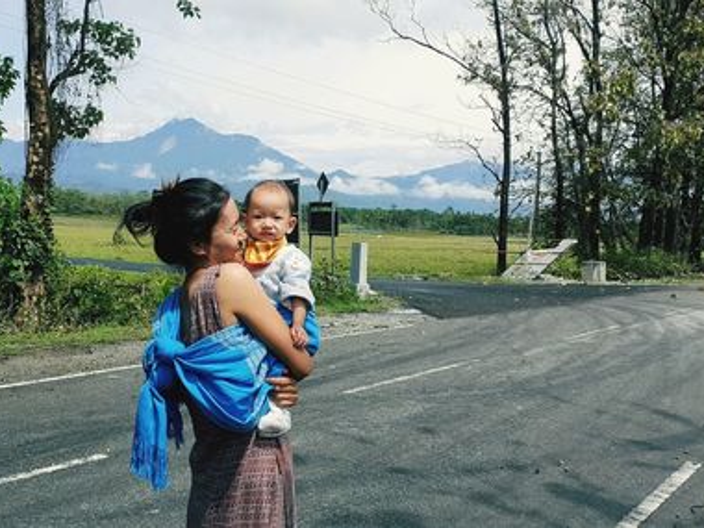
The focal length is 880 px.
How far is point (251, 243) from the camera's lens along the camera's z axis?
11.4 ft

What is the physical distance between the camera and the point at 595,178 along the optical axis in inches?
1504

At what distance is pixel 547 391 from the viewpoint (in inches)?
430

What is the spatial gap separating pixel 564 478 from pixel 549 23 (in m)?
33.5

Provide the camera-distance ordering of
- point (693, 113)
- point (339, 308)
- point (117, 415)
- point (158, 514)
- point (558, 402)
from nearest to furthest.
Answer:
point (158, 514) → point (117, 415) → point (558, 402) → point (339, 308) → point (693, 113)

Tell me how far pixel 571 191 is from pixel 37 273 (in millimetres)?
30353

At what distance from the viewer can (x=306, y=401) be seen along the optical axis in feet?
31.8

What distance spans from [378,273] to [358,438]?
3164cm

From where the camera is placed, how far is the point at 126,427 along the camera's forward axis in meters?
8.17

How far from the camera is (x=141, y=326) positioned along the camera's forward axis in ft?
52.2

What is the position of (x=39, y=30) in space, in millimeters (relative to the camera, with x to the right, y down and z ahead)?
(-5534, -4141, 15235)

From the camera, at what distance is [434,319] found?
19.3 m

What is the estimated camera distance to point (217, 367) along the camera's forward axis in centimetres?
290

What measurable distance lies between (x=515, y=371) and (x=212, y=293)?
9.91 metres

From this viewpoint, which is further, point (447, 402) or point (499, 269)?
point (499, 269)

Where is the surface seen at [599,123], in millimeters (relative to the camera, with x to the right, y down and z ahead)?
(10395, -5934, 37649)

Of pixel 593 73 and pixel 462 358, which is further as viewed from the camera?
pixel 593 73

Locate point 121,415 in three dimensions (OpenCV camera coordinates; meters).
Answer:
(-2.30, 1.52, 8.62)

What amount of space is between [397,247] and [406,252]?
508 inches

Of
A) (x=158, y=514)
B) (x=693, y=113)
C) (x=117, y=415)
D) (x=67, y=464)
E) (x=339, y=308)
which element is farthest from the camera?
(x=693, y=113)

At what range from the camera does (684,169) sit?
3774cm

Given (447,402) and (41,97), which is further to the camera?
(41,97)

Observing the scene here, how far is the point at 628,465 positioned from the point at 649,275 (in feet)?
102
